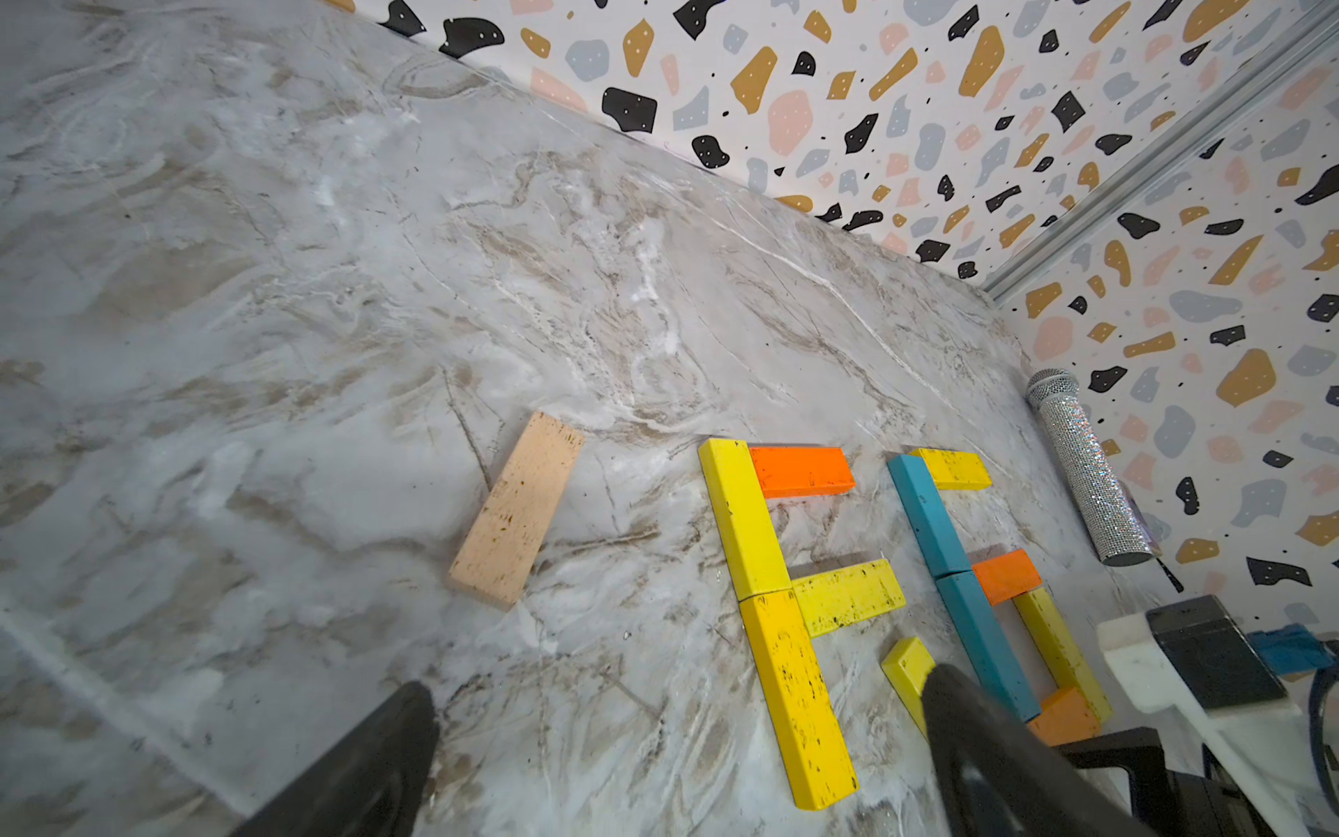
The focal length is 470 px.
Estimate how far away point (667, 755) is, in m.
0.204
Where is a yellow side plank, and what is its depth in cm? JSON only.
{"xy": [1062, 653], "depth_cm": 35.0}
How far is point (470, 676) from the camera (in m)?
0.185
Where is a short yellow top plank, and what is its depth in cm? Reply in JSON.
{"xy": [952, 468], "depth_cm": 40.3}
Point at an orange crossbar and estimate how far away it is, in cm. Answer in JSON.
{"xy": [1006, 576], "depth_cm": 36.4}
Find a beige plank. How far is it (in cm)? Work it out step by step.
Location: (517, 508)
Edge pixels: (478, 596), (562, 422)
Size in pixels = √((562 − 478)² + (596 − 422)²) = 193 px
Real size ≈ 8.7 cm
Distance from the camera = focal length × real size / size in pixels = 470 × 8.7 / 193 = 21.2 cm
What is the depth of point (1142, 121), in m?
0.580
